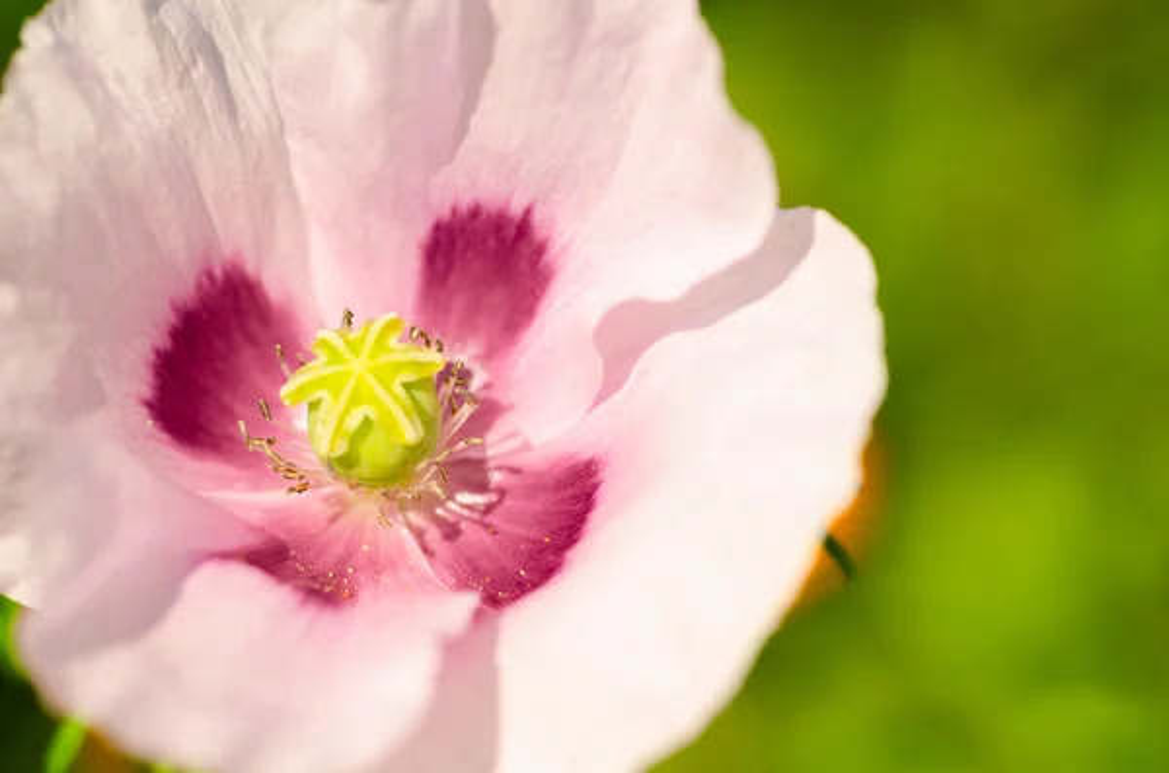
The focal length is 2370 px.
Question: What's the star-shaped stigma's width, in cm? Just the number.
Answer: 1.5

